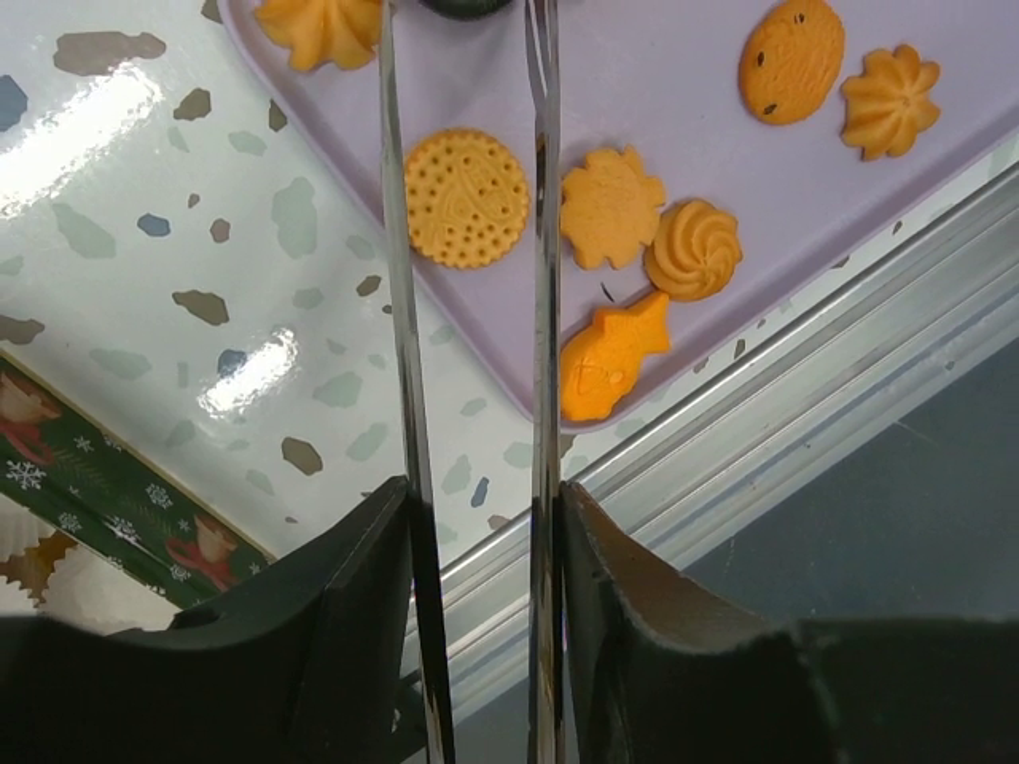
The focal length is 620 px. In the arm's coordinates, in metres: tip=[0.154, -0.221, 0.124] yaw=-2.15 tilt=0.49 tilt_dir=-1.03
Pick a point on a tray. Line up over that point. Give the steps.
Tray: at (648, 67)
Where the gripper would land: (432, 338)
Gap right in the picture ≈ 0.081 m
Gap up in the picture ≈ 0.099 m
Picture right, in the arm's axes = (cos(yaw), sin(yaw)) = (cos(-2.15), sin(-2.15)) = (-0.547, -0.837)
Picture up, in the arm's axes = (-sin(yaw), cos(yaw)) = (0.837, -0.547)
Move = gap right × picture right + gap up × picture up = 0.081 × (-0.547, -0.837) + 0.099 × (0.837, -0.547) = (0.039, -0.122) m
Target = tip + move = (0.154, -0.221) + (0.039, -0.122) = (0.193, -0.343) m
Length of the move = √(0.039² + (-0.122)²) = 0.128 m
Lined up before the move (within 0.02 m)? 0.128 ≥ 0.02, so no
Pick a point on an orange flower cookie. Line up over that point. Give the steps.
Orange flower cookie: at (889, 110)
Where the gripper would land: (432, 338)
Gap right in the picture ≈ 0.182 m
Gap up in the picture ≈ 0.087 m
Picture right, in the arm's axes = (cos(yaw), sin(yaw)) = (cos(-2.15), sin(-2.15)) = (-0.547, -0.837)
Picture up, in the arm's axes = (-sin(yaw), cos(yaw)) = (0.837, -0.547)
Move = gap right × picture right + gap up × picture up = 0.182 × (-0.547, -0.837) + 0.087 × (0.837, -0.547) = (-0.027, -0.200) m
Target = tip + move = (0.154, -0.221) + (-0.027, -0.200) = (0.127, -0.421) m
Length of the move = √((-0.027)² + (-0.200)²) = 0.202 m
Lined up before the move (within 0.02 m)? 0.202 ≥ 0.02, so no
